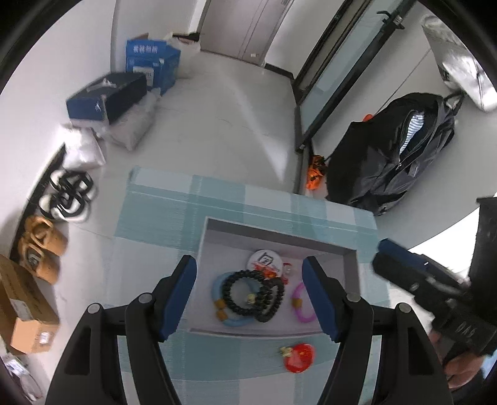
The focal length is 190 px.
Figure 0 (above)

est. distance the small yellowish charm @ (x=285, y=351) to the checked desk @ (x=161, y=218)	210 mm
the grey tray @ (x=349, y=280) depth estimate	197 mm
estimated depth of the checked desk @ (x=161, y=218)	204 mm
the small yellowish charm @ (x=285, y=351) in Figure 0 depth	175 mm
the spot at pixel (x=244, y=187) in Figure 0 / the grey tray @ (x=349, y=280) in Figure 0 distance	185 mm
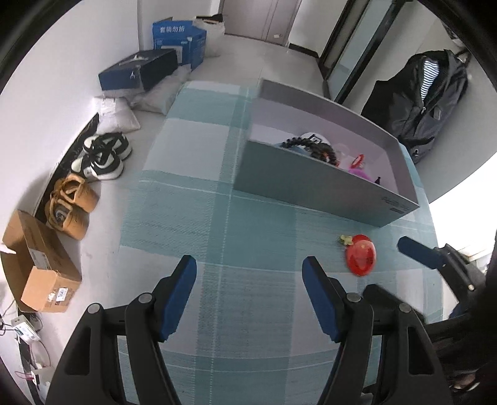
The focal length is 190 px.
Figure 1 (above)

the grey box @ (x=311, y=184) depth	141 mm
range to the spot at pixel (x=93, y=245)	472 mm
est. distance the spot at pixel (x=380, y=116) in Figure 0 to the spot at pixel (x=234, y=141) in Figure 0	707 mm
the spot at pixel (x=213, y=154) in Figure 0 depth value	852 mm
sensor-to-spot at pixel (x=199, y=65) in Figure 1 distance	1005 mm
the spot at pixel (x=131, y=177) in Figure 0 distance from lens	215 mm
